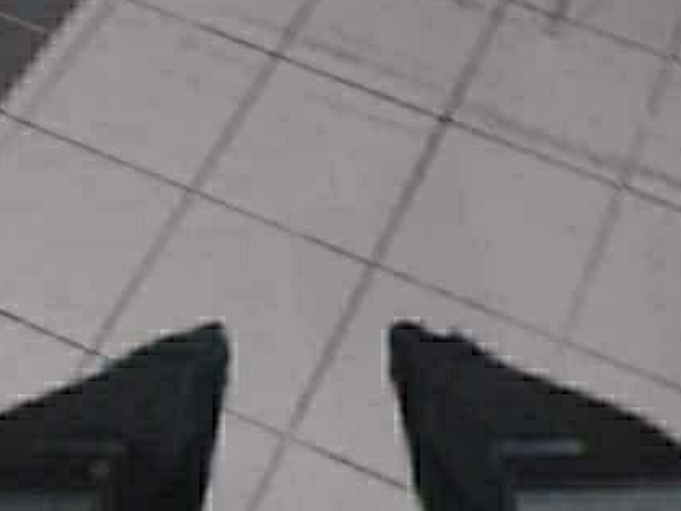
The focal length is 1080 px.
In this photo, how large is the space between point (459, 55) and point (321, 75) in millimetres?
209

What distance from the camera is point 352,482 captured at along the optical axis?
1317mm

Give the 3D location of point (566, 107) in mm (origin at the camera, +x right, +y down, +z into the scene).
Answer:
(331, -216, 1589)

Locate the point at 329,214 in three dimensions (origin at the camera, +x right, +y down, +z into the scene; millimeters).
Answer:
(-15, -56, 1501)

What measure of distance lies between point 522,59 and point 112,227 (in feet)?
2.154

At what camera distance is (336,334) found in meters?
1.413

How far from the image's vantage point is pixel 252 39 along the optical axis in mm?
1632

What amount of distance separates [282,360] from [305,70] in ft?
1.529

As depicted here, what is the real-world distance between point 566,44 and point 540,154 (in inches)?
7.91

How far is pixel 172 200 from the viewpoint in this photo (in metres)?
1.497

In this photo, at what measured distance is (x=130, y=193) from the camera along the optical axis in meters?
1.499

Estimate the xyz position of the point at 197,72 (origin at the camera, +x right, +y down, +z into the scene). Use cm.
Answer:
(-21.2, -27.0, 159.8)

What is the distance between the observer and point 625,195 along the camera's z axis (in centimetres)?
153.5

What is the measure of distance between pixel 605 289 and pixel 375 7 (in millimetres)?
563

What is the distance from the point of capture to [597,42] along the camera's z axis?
64.78 inches

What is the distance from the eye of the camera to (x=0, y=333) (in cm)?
138.8

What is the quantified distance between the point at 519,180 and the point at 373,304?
0.951 ft

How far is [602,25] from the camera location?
166.3 cm
